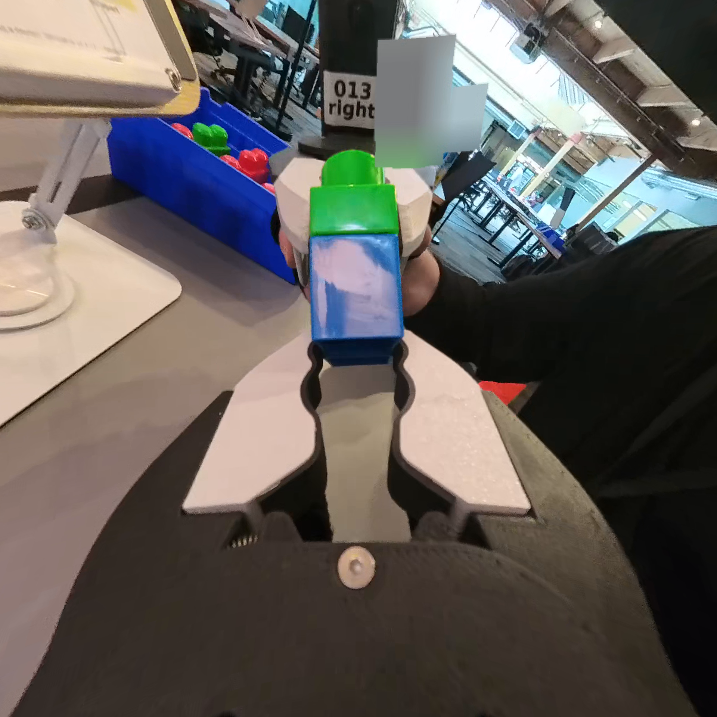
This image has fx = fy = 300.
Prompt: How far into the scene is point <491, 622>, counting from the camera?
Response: approximately 43 mm

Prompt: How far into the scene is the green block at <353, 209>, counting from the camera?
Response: approximately 109 mm

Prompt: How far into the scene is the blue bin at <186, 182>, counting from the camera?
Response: approximately 366 mm

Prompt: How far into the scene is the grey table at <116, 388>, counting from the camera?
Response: approximately 233 mm

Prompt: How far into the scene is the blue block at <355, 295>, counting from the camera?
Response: approximately 104 mm

